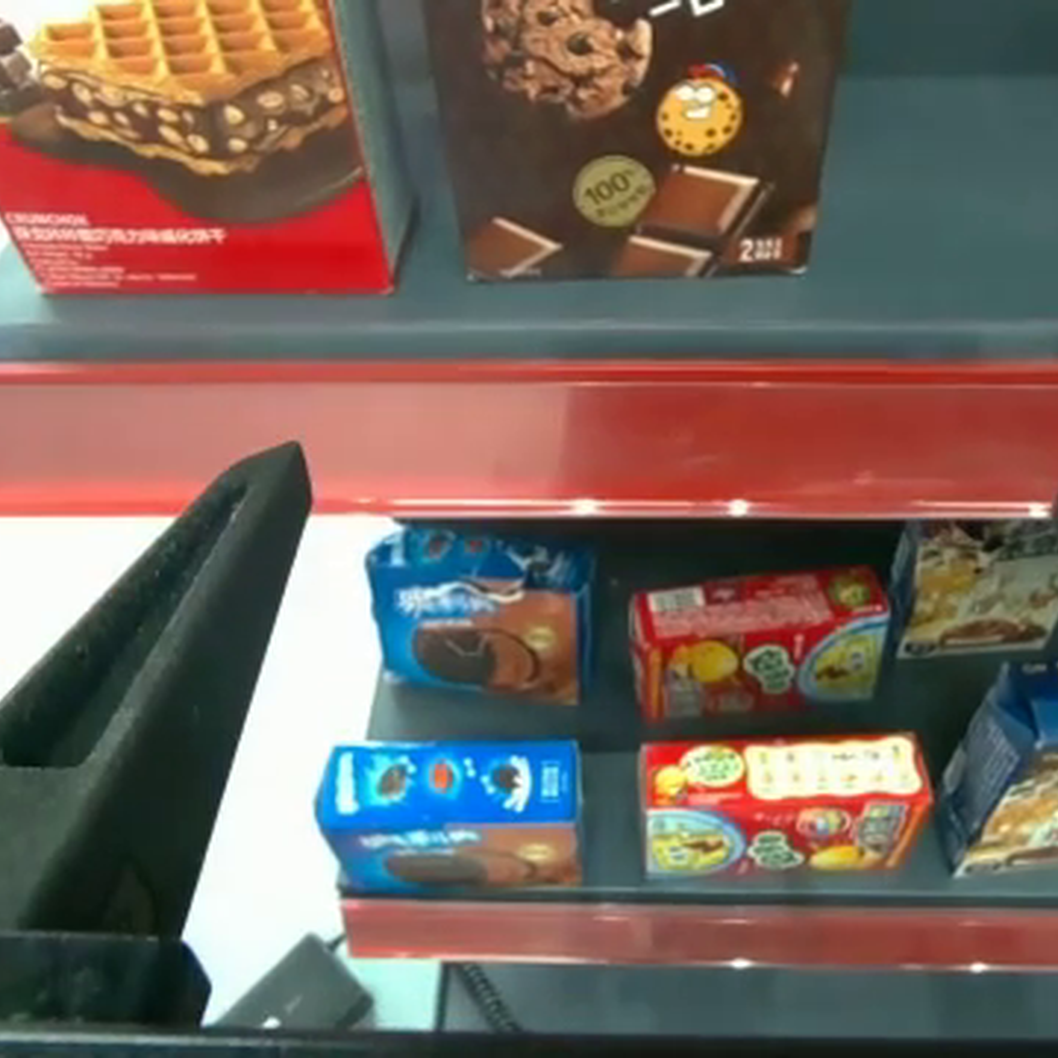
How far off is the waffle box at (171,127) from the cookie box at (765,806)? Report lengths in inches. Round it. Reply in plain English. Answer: Going straight from the cookie box at (765,806) to the waffle box at (171,127) covers 15 inches.
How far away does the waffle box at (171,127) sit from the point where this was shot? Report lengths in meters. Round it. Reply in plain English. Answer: From the viewpoint of this photo, the waffle box at (171,127) is 0.21 meters away.
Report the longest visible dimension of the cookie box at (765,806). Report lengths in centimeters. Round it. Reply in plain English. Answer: The real-world length of the cookie box at (765,806) comes to approximately 15 centimeters.
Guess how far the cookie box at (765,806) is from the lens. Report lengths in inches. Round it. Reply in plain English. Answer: The camera is separated from the cookie box at (765,806) by 19 inches.
